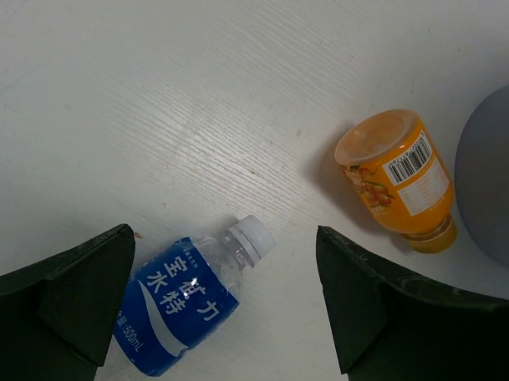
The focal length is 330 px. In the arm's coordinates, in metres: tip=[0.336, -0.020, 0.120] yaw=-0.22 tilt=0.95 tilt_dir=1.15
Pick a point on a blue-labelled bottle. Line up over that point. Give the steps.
Blue-labelled bottle: at (179, 297)
Spot straight below the gripper: (192, 223)
Gap right in the image ~ -0.015 m
Gap up in the image ~ -0.041 m
Image right, in the arm's axes = (cos(yaw), sin(yaw)) = (cos(-0.22), sin(-0.22)) = (0.976, -0.218)
Image up, in the arm's axes = (-sin(yaw), cos(yaw)) = (0.218, 0.976)
Move = gap right * image right + gap up * image up = -0.015 * (0.976, -0.218) + (-0.041) * (0.218, 0.976) = (-0.024, -0.037) m
Goal = tip + move = (0.336, -0.020) + (-0.024, -0.037) = (0.312, -0.057) m
Distance to move = sqrt((-0.024)**2 + (-0.037)**2) = 0.044 m
Already lined up (within 0.02 m)? 0.044 >= 0.02, so no
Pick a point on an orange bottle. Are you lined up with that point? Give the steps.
Orange bottle: at (387, 155)
Spot straight below the gripper: (192, 223)
Gap right in the image ~ 0.117 m
Gap up in the image ~ 0.046 m
Image right, in the arm's axes = (cos(yaw), sin(yaw)) = (cos(-0.22), sin(-0.22)) = (0.976, -0.218)
Image up, in the arm's axes = (-sin(yaw), cos(yaw)) = (0.218, 0.976)
Move = gap right * image right + gap up * image up = 0.117 * (0.976, -0.218) + 0.046 * (0.218, 0.976) = (0.124, 0.019) m
Goal = tip + move = (0.336, -0.020) + (0.124, 0.019) = (0.460, -0.001) m
Distance to move = sqrt(0.124**2 + 0.019**2) = 0.125 m
Lined up (within 0.02 m)? 0.125 >= 0.02, so no
